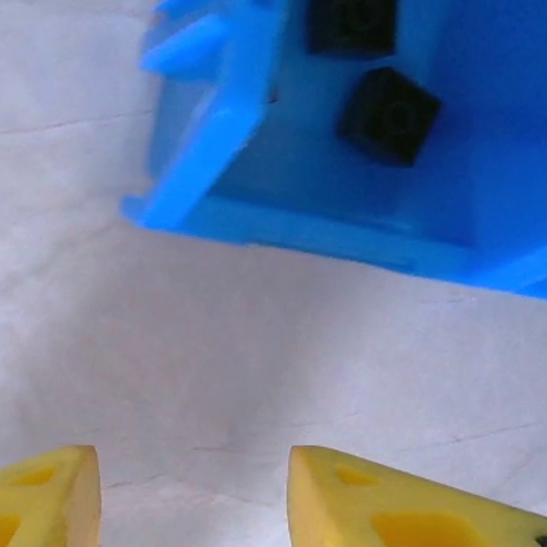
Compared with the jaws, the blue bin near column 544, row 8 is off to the right.
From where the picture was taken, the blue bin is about twenty-three centimetres away.
